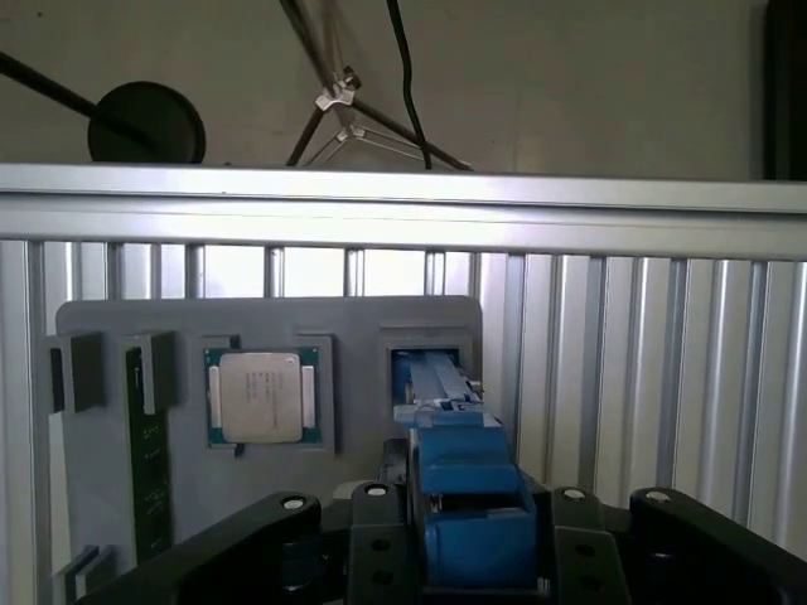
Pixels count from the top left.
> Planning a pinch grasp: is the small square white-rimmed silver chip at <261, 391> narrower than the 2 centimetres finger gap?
No
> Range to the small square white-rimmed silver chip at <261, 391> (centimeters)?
It's 22.7 centimetres away.
